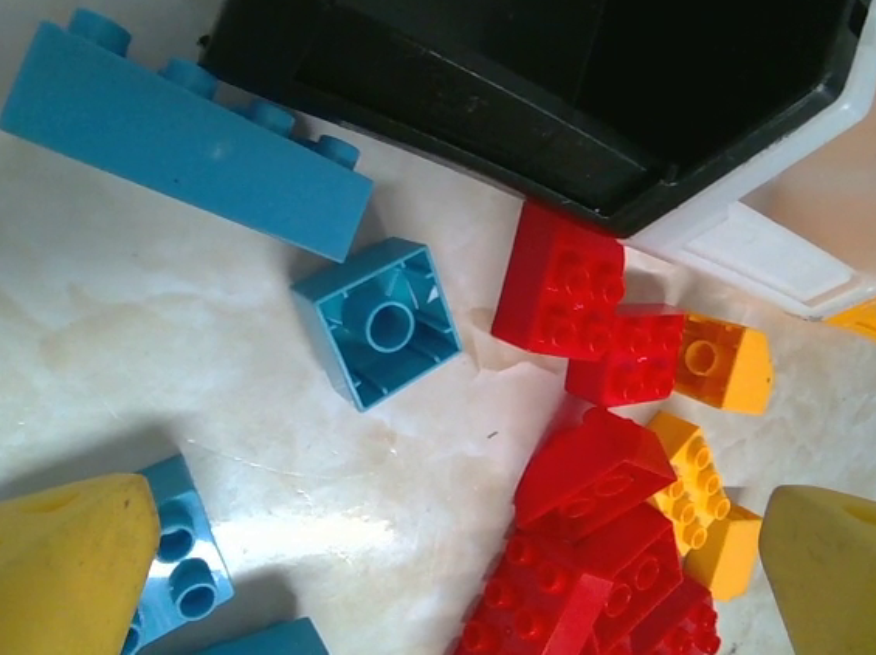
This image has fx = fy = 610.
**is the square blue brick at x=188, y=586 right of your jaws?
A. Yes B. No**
B

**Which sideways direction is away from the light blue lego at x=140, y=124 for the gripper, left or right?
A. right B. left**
A

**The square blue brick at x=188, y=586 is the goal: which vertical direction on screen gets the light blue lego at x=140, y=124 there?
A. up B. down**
B

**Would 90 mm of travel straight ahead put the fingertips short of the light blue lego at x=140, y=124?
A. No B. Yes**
A

